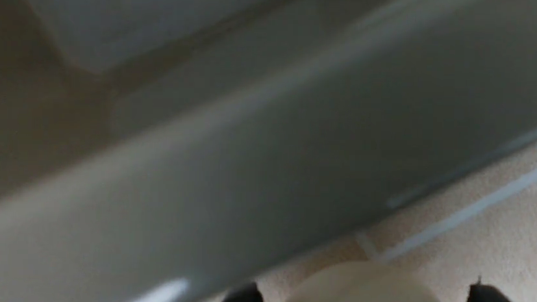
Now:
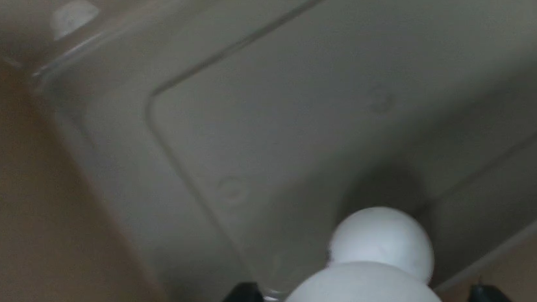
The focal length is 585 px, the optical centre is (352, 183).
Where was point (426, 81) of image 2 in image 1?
out of view
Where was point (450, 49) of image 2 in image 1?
out of view
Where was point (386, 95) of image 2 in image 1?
out of view
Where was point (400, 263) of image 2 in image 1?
moved
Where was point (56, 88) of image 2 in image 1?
out of view
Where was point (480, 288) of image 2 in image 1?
on the gripper
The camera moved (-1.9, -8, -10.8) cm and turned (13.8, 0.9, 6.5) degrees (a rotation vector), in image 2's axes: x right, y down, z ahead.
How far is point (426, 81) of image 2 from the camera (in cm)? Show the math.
Match in image 1: out of view, so can't triangulate
Estimated depth ~ 25.4 cm
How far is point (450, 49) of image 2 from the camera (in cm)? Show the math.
Match in image 1: out of view, so can't triangulate
Estimated depth ~ 25.7 cm
